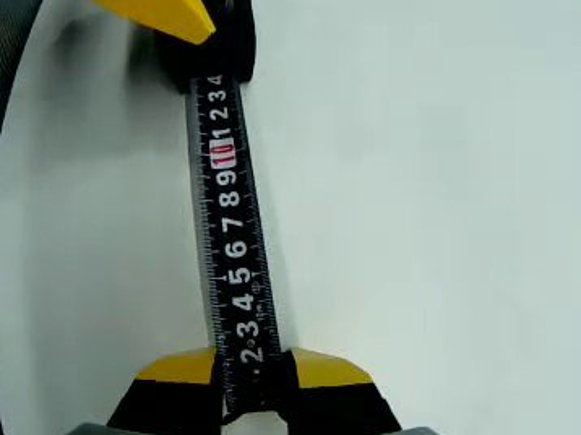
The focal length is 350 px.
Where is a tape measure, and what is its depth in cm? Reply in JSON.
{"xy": [231, 242], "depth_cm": 12.9}
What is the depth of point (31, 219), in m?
0.151
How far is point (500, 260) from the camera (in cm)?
12.9
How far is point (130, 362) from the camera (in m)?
0.127
